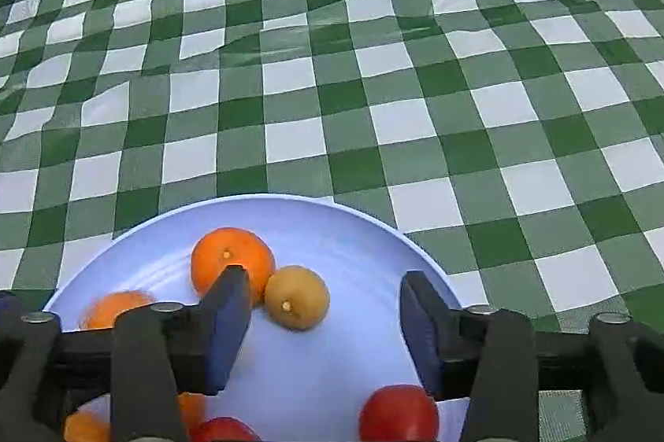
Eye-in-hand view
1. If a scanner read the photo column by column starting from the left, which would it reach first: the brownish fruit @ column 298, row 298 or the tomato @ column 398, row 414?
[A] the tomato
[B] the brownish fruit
B
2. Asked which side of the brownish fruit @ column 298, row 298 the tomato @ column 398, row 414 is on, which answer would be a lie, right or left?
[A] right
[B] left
B
